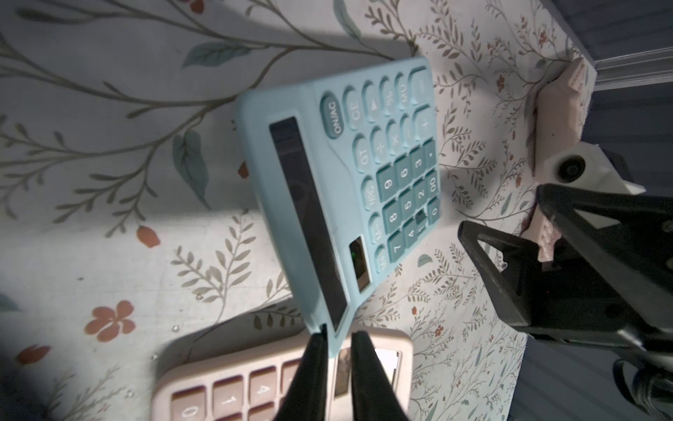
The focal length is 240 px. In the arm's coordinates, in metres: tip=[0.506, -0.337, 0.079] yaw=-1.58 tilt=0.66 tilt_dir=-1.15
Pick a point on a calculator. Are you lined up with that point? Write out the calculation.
Calculator: at (340, 144)
Going straight down, the gripper lands at: (321, 328)
Gap right in the image ~ 0.016 m
Gap up in the image ~ 0.074 m
Image right, in the arm's axes = (cos(yaw), sin(yaw)) = (cos(-1.58), sin(-1.58)) = (-0.009, -1.000)
Image up, in the arm's axes = (-sin(yaw), cos(yaw)) = (1.000, -0.009)
Move = gap right * image right + gap up * image up = 0.016 * (-0.009, -1.000) + 0.074 * (1.000, -0.009) = (0.074, -0.017) m
New position = tip + move = (0.506, -0.337) + (0.074, -0.017) = (0.580, -0.354) m
Length of the move = sqrt(0.074**2 + (-0.017)**2) = 0.076 m
Lined up (within 0.02 m)? 0.076 >= 0.02, so no
